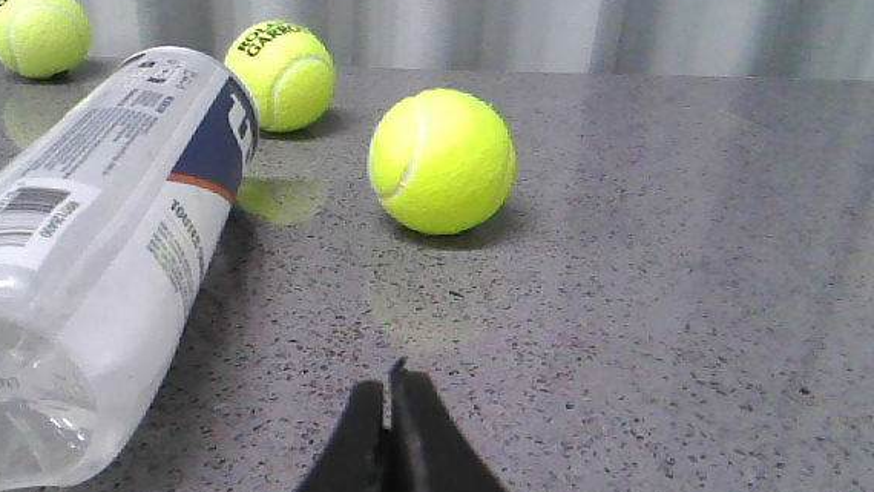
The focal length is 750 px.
Operator: Would denying that the Wilson tennis ball at column 282, row 62 is to the left of the plain yellow-green ball at column 442, row 154 be a mistake?
Robot: Yes
Operator: Reading the image from its right edge, does the plain yellow-green ball at column 442, row 154 come later than the Wilson tennis ball at column 282, row 62?
Robot: No
Operator: After turning the picture upside down, would the plain yellow-green ball at column 442, row 154 end up nearer the bottom edge than the Wilson tennis ball at column 282, row 62?
Robot: No
